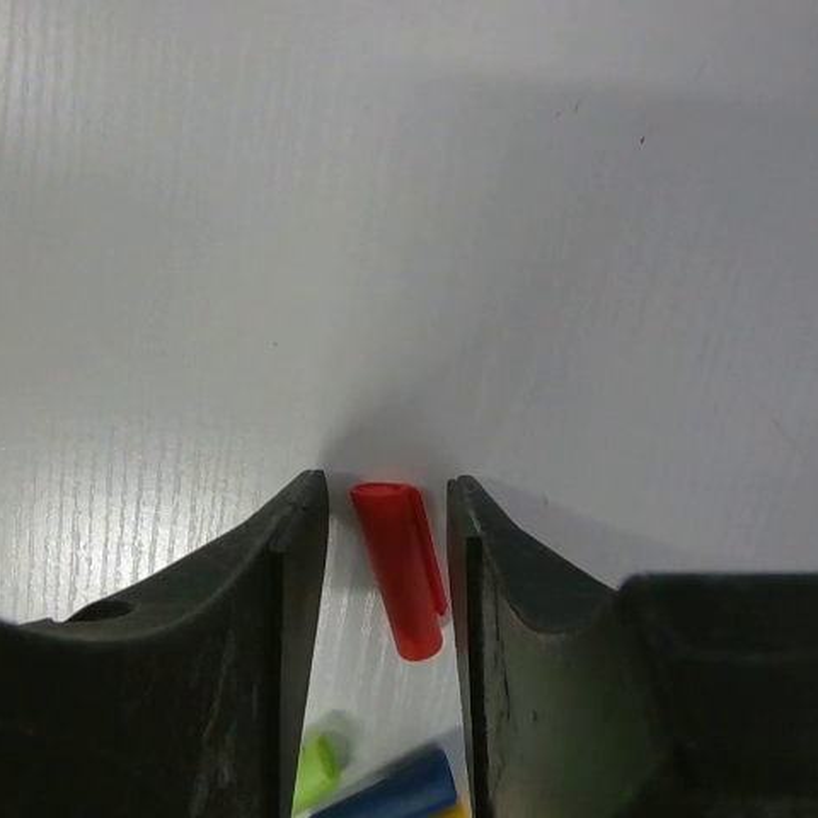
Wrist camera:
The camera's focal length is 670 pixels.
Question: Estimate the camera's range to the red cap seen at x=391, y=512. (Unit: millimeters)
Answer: 145 mm

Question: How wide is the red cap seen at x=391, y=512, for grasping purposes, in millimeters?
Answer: 14 mm

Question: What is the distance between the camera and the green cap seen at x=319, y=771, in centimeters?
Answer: 15.7 cm

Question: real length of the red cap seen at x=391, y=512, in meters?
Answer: 0.042 m

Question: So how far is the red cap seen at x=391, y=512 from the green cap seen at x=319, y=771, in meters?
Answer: 0.067 m

